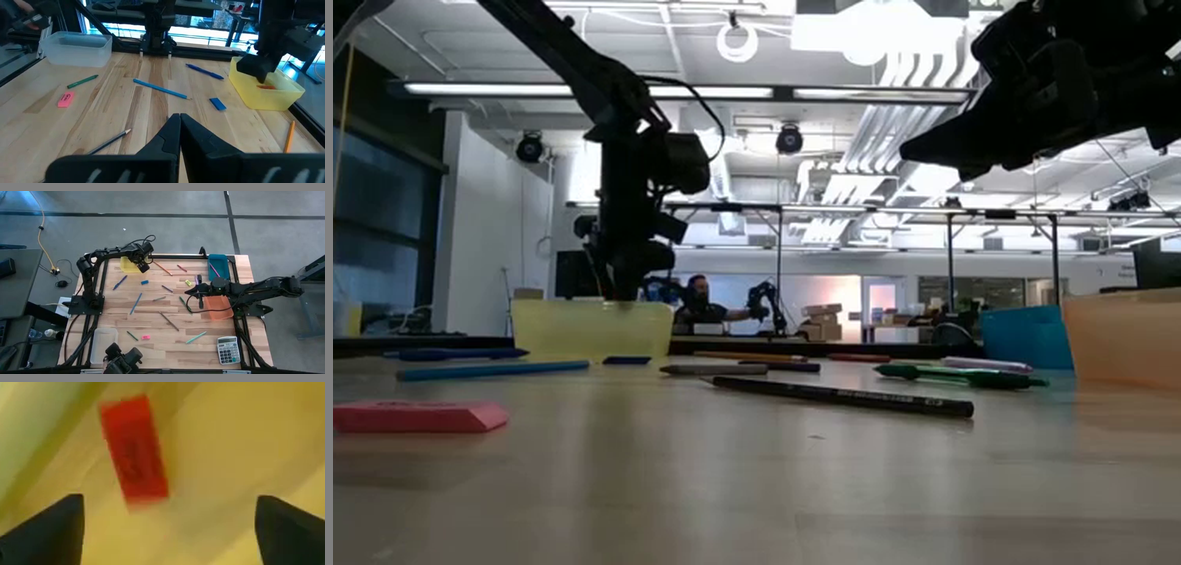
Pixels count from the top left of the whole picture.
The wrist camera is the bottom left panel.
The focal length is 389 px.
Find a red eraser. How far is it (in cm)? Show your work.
Location: (134, 450)
Edge pixels: (122, 401), (146, 504)
Size in pixels = sqrt((146 - 122)^2 + (504 - 401)^2) = 106 px
Real size: about 4.6 cm
Distance from the camera = focal length * real size / size in pixels = 389 * 4.6 / 106 = 16.9 cm
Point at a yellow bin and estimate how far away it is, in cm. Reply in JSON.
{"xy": [259, 444], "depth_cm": 15.5}
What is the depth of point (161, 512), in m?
0.173
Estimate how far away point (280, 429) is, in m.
0.152
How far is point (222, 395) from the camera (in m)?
0.158
